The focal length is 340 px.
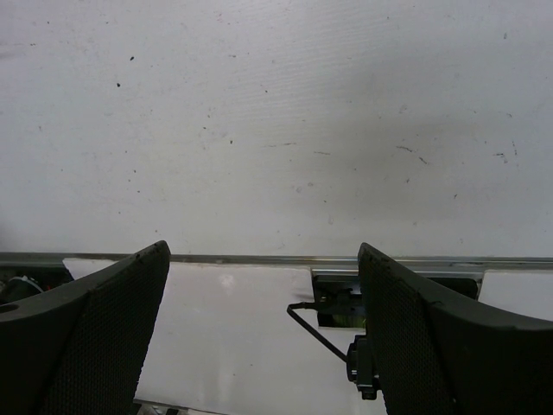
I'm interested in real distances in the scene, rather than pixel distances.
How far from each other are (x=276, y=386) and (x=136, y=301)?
24.68 inches

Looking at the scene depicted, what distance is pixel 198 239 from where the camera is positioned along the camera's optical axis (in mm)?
461

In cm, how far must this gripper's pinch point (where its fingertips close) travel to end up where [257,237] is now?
28.7

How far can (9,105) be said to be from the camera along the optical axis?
0.39 metres

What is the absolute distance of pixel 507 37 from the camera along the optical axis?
258 millimetres

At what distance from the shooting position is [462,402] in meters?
0.07

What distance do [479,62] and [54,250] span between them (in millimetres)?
621

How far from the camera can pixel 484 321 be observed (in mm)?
67

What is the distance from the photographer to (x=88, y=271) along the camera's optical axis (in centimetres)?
55.1

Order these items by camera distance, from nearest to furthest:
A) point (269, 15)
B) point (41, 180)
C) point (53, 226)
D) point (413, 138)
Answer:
point (269, 15) → point (413, 138) → point (41, 180) → point (53, 226)

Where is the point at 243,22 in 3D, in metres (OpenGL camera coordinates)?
(-0.029, 0.164, -0.290)

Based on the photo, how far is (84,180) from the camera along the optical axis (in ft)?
1.44

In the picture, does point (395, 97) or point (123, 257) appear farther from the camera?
point (123, 257)

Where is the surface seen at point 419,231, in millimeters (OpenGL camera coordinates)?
(160, -21, -379)

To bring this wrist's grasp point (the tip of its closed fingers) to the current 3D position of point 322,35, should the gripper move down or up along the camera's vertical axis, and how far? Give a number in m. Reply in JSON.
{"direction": "up", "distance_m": 0.166}

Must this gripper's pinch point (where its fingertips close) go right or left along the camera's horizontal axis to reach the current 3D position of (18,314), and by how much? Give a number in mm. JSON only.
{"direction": "left", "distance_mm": 49}

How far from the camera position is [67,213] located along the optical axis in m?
0.48

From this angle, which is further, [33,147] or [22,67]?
[33,147]

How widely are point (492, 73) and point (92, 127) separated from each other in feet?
1.33

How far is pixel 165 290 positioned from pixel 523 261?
0.49 meters

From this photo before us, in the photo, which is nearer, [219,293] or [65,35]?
[65,35]

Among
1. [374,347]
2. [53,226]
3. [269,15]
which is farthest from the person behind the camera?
[53,226]

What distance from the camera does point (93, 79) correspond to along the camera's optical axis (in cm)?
35.0

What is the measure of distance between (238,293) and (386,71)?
1.169 feet

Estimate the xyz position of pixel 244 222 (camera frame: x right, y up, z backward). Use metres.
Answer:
(-0.041, -0.012, -0.424)

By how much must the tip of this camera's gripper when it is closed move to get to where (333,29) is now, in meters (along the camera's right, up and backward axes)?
(0.054, 0.169, -0.130)

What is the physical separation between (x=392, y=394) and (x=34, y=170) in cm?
51.0
